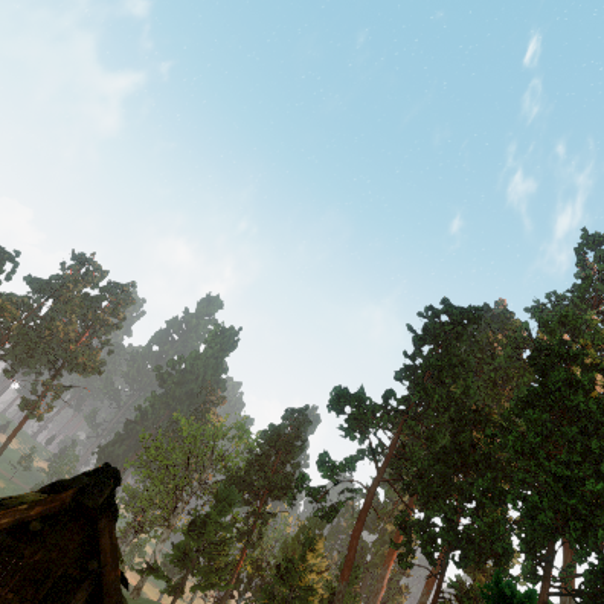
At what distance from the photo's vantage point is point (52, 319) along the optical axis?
74.5 m

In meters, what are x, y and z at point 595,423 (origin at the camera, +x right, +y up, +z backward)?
(20.04, -8.32, -31.08)

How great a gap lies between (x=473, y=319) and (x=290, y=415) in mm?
25489

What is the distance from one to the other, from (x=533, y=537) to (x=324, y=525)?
39329mm

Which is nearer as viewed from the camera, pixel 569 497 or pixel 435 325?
pixel 569 497

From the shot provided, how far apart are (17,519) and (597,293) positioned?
61408 mm

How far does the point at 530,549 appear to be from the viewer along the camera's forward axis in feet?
96.4

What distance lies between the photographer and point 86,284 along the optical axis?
3114 inches

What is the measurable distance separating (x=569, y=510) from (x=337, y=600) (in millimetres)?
17648

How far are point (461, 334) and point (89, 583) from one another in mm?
40356

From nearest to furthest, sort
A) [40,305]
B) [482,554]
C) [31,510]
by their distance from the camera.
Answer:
[31,510], [482,554], [40,305]

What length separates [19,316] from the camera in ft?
248

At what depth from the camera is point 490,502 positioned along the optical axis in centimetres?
2965

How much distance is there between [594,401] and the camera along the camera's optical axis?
1204 inches

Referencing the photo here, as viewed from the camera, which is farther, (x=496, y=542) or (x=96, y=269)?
(x=96, y=269)

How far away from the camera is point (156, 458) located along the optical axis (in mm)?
62890

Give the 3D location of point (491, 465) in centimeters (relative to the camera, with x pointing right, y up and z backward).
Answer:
(1381, -1187, -3388)

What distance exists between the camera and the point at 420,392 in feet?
131

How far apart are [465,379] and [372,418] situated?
9107 millimetres

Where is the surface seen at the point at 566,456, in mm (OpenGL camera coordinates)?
(17006, -9962, -29490)

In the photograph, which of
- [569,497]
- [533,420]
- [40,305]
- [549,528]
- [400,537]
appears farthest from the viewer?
[40,305]

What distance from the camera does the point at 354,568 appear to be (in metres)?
49.2

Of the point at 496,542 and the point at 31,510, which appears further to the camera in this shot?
the point at 496,542
